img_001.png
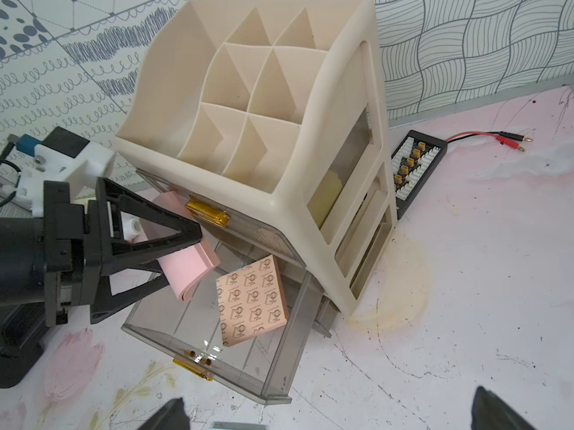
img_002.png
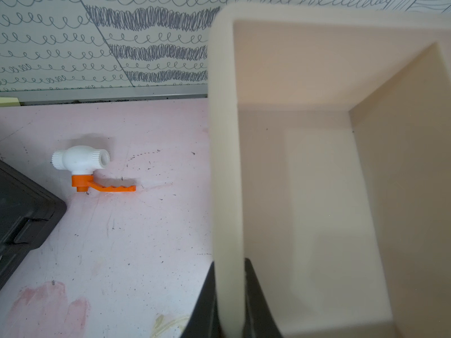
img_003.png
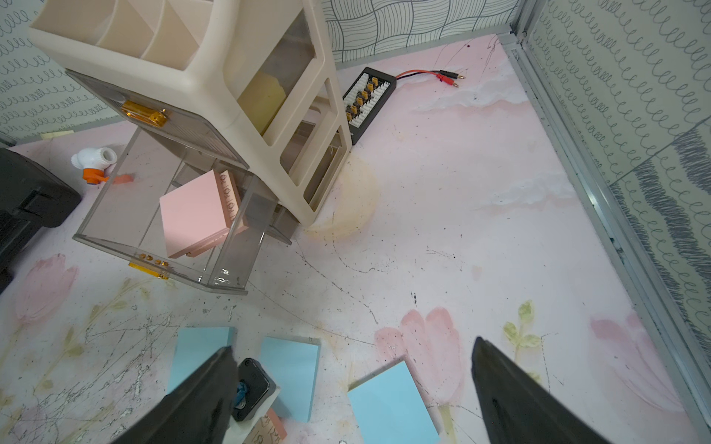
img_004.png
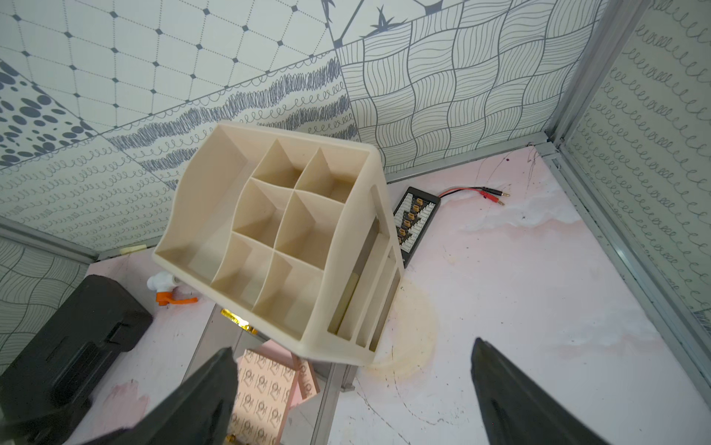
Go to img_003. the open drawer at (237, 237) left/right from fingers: 0.113 m to the left
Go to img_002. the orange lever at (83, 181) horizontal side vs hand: left
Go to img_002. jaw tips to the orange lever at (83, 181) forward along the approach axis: 0.189 m
